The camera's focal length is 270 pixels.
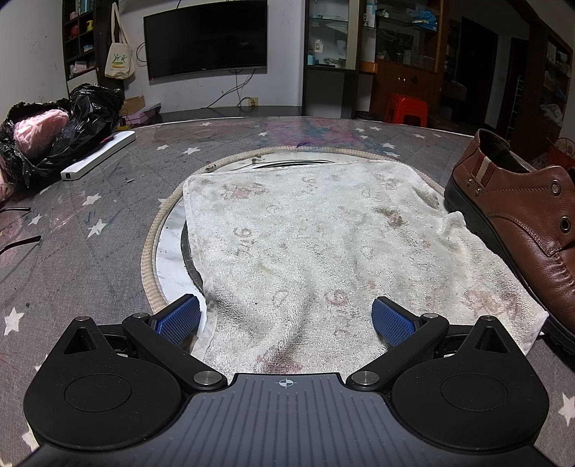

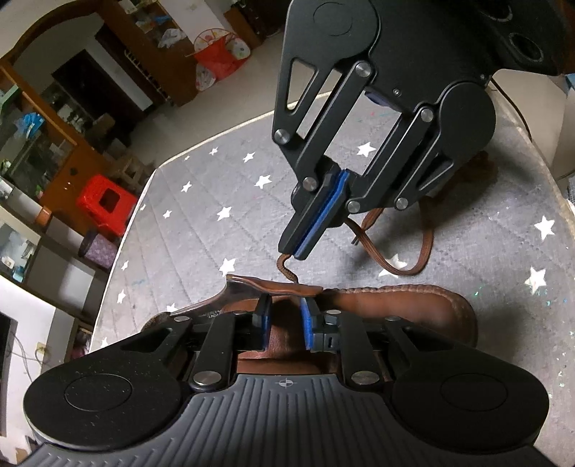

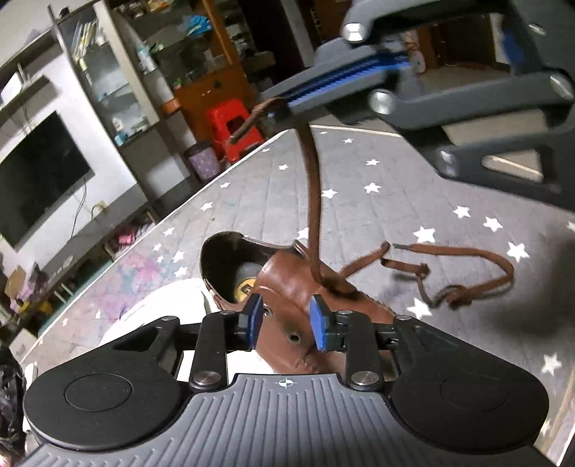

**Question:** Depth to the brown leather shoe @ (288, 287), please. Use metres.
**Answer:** ~0.200 m

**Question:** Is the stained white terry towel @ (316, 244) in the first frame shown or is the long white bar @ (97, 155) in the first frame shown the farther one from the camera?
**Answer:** the long white bar

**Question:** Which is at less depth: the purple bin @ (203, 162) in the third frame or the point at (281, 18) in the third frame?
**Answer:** the purple bin @ (203, 162) in the third frame

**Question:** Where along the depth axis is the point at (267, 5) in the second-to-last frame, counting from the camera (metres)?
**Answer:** ~2.990 m

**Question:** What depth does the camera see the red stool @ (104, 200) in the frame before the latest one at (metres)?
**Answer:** ~1.752 m

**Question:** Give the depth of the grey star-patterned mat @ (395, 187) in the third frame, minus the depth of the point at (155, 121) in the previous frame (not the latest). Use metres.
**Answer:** -3.224 m

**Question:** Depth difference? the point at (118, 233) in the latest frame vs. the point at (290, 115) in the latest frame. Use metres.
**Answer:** ~1.542 m

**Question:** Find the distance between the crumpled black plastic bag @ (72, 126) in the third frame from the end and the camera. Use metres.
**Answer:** ~0.292 m

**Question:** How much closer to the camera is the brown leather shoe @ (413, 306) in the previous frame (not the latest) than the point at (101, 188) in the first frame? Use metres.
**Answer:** 0.119 m

